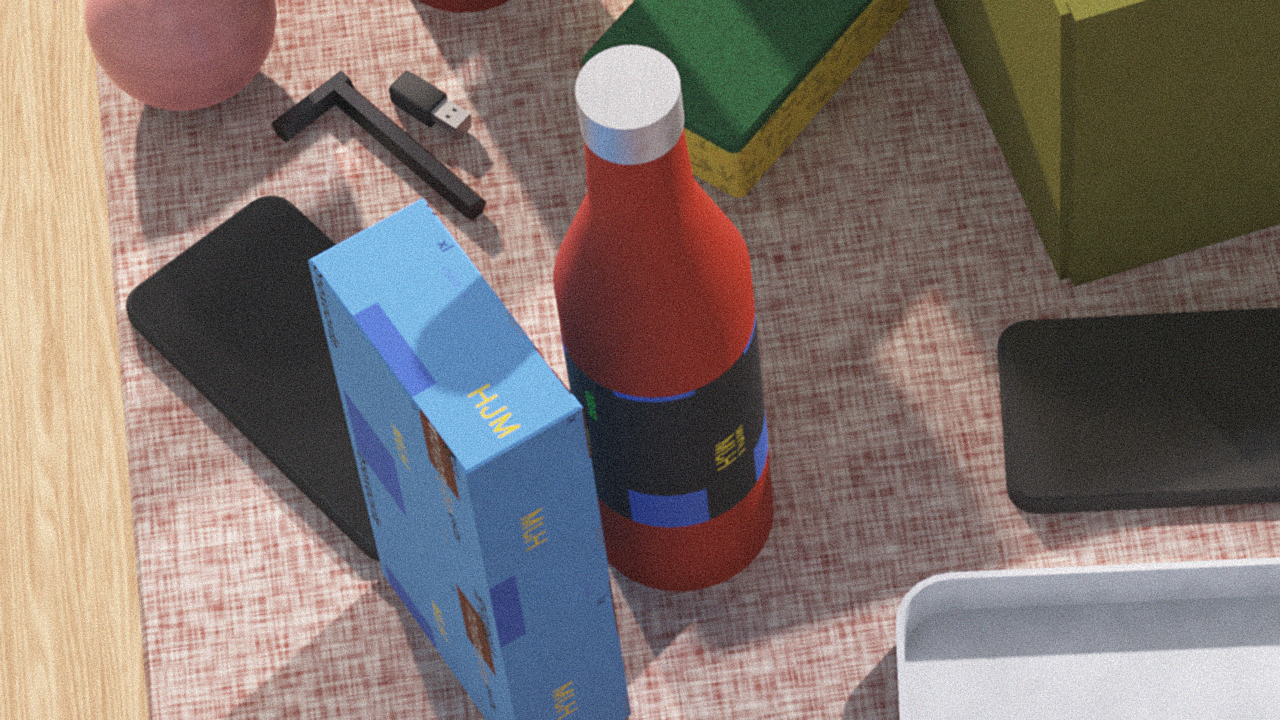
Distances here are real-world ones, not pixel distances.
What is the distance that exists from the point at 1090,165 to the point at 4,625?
1.176m

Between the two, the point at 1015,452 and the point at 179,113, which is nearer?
the point at 1015,452

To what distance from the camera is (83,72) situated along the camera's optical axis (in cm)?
271.0

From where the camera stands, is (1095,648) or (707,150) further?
(707,150)

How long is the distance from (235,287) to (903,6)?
0.836 ft

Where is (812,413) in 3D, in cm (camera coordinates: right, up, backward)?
(5.7, -1.8, -148.8)

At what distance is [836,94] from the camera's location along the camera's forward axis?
1.560m

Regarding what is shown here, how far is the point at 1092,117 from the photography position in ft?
4.697

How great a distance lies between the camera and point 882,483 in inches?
57.89

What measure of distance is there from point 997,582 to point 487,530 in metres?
0.203

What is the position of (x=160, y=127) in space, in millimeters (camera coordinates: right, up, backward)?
(-168, 82, -1574)

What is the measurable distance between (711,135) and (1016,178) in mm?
106

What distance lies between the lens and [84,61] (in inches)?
106.86

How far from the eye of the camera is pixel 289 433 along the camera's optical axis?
1489 mm

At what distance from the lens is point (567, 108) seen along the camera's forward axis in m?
1.566

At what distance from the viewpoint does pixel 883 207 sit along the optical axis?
1.532 metres

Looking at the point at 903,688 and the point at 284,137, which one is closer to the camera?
the point at 903,688
